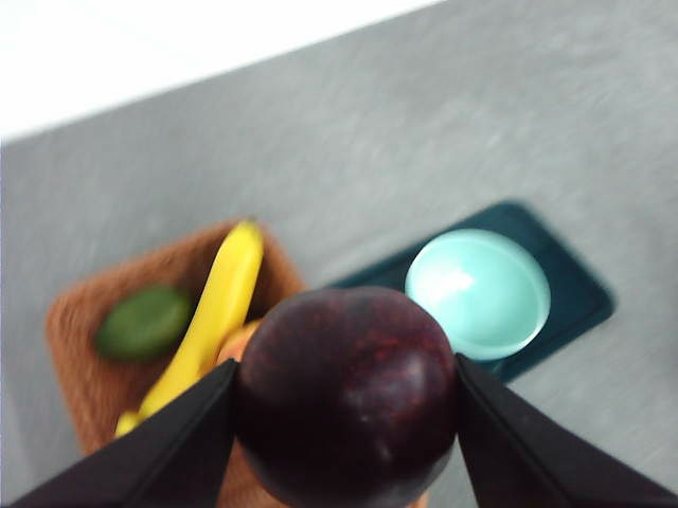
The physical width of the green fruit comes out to 57 mm.
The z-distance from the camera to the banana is 392 mm.
